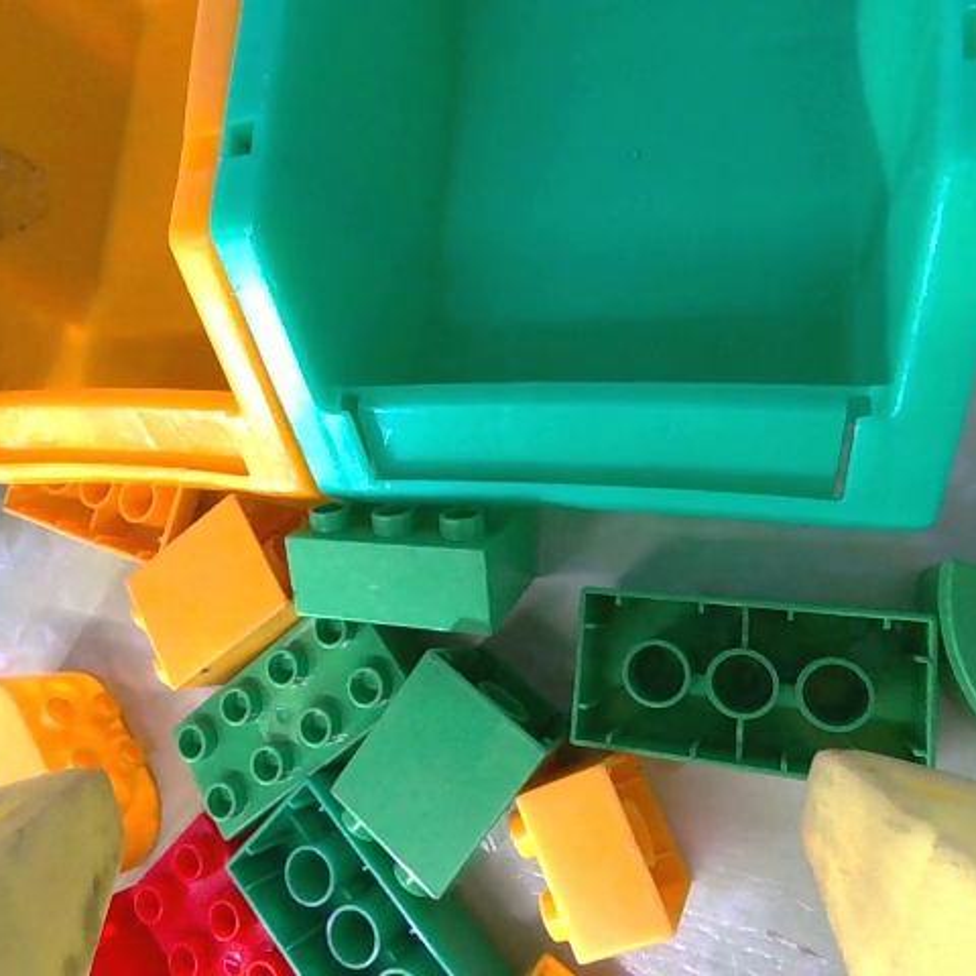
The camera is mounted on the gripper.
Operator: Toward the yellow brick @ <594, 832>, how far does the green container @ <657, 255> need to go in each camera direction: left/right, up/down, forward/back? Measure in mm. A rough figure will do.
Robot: 23 mm left, 119 mm down, 41 mm back
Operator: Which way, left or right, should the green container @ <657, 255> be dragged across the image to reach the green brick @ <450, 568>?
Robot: left
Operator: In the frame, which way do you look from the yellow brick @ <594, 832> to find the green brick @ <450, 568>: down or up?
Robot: up
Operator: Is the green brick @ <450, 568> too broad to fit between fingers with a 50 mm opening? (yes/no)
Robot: no
